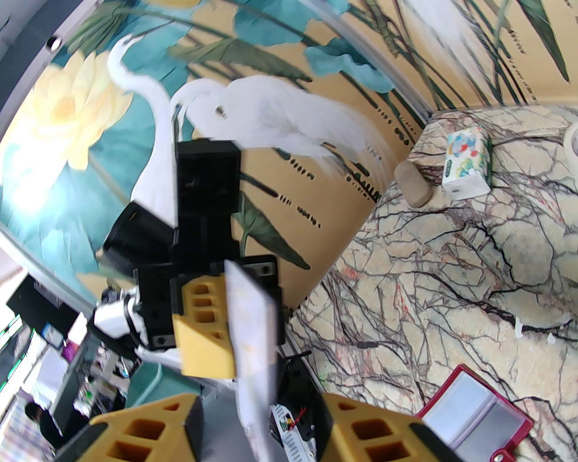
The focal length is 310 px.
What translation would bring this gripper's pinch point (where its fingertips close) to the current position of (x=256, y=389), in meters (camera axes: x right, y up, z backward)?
(-0.004, -0.017, -0.025)

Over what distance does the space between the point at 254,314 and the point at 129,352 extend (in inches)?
16.98

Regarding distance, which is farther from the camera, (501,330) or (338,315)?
(338,315)

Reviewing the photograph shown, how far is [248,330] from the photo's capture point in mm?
120

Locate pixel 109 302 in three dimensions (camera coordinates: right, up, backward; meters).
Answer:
(-0.217, -0.098, -0.386)

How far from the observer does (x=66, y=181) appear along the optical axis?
24.58 inches

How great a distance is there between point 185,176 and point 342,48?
2.419ft

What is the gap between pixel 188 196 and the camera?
0.185 metres

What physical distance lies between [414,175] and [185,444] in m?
0.646

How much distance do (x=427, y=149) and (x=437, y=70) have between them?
0.713ft

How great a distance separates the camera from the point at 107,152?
0.633 m

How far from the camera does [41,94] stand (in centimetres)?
55.8

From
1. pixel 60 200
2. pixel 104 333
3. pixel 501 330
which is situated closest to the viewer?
pixel 501 330

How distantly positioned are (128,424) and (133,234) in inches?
8.28

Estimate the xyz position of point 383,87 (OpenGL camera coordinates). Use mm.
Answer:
(346, 412, -729)

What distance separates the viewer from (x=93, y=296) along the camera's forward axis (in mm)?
695

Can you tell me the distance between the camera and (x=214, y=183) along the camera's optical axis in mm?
185

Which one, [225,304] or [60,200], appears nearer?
[225,304]

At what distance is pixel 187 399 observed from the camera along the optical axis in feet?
0.257

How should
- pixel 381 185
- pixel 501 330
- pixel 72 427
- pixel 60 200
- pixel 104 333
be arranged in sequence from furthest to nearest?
1. pixel 72 427
2. pixel 381 185
3. pixel 60 200
4. pixel 104 333
5. pixel 501 330

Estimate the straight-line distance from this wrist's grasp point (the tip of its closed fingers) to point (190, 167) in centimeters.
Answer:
13.2

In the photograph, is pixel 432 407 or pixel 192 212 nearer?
pixel 192 212

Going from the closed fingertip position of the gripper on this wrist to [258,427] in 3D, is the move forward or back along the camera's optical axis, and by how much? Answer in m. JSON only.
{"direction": "forward", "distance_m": 0.020}

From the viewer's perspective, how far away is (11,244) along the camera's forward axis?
60.0cm

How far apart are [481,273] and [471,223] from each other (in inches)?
4.20

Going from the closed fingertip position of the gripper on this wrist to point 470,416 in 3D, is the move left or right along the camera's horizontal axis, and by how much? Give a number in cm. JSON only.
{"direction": "right", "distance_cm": 24.1}

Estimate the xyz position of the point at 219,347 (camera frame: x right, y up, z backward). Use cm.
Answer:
(-1.8, -5.0, -12.7)
